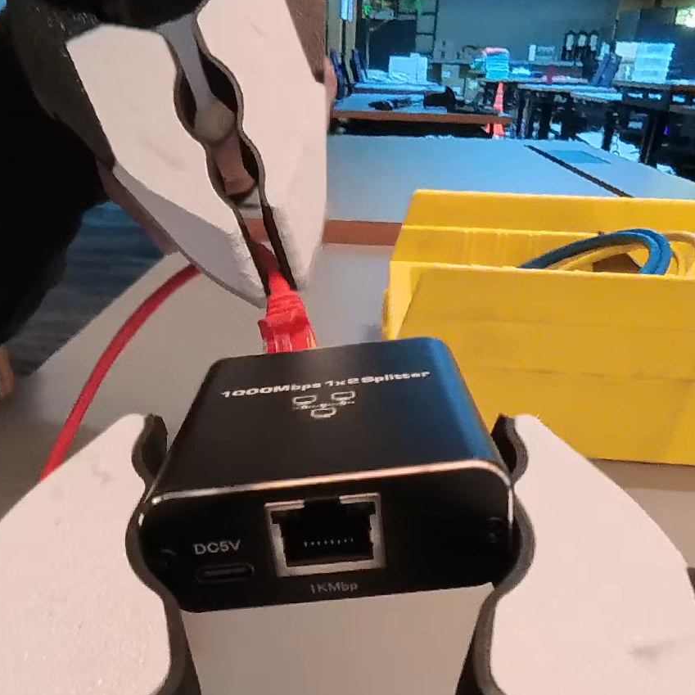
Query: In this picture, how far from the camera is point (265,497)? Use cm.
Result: It's roughly 8.7 cm from the lens.
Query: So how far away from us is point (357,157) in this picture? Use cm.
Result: Somewhere near 143.3 cm.
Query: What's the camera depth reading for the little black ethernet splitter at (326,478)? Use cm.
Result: Maybe 8.8 cm.
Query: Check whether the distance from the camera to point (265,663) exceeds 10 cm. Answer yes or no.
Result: Yes
